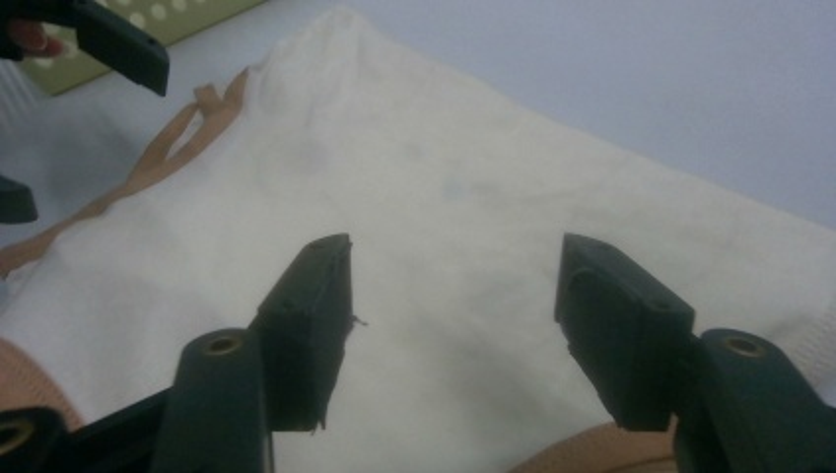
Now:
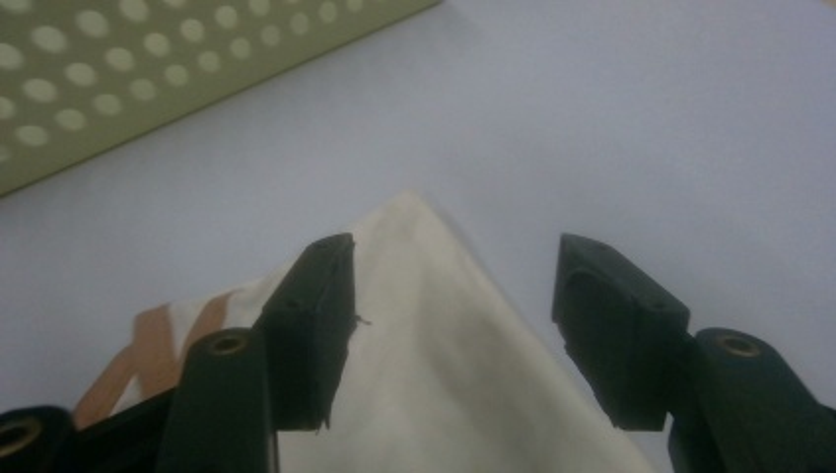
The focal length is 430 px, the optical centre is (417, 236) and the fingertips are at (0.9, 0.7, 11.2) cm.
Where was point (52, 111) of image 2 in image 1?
[128, 12]
